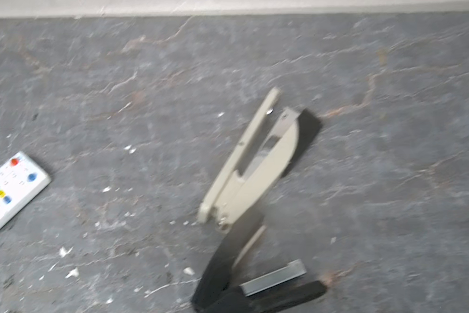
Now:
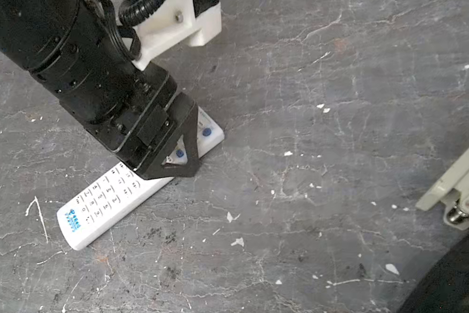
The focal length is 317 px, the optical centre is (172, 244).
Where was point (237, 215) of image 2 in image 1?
[69, 249]
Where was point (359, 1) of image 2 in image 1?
[147, 62]
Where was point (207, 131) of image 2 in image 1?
[32, 176]
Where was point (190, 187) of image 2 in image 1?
[23, 230]
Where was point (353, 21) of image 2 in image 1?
[145, 78]
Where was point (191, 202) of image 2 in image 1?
[26, 244]
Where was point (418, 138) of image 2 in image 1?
[196, 169]
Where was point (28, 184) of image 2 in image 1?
out of view
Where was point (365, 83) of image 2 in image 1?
[158, 127]
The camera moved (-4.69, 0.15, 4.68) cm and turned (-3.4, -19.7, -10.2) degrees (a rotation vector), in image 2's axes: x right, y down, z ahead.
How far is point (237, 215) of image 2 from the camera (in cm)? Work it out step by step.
Same point in image 1: (69, 249)
Lens distortion: small
With the camera's turn undone = (69, 249) rotated by (3.4, 19.7, 10.2) degrees = (183, 222)
Shift in x = 183 - 237 = -54 px
Pixels from centre = 183 - 172 = 11 px
Depth = (focal length * move right - pixels from centre * move ahead) / shift = (317 * (-4.69) - 11 * 4.68) / (-54) = (-1486.73 - 51.48) / (-54) = -1538.21 / (-54) = 28.5 cm
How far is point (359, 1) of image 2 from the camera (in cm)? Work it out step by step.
Same point in image 1: (147, 62)
Lens distortion: small, but non-square pixels can throw off triangulation
Depth ≈ 32.1 cm
